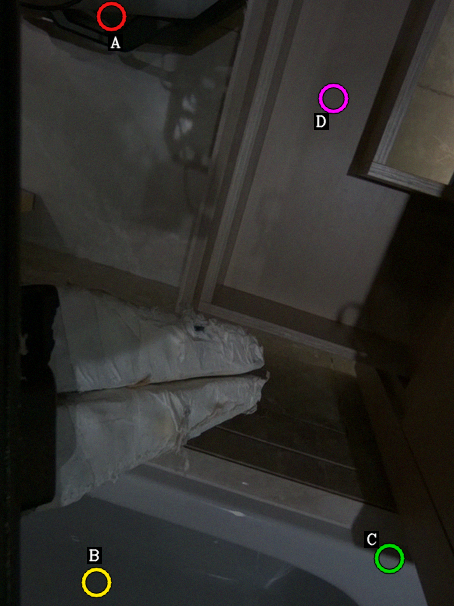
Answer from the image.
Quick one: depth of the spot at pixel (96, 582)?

About 87.6 centimeters.

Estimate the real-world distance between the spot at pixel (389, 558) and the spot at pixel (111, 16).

Just about 91.8 centimeters.

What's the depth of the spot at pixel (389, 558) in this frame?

Its depth is about 46.6 centimeters.

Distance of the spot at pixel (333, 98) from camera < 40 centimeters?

no

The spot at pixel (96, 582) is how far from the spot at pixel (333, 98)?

My estimate is 108.9 centimeters.

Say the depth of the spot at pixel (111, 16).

Around 70.9 centimeters.

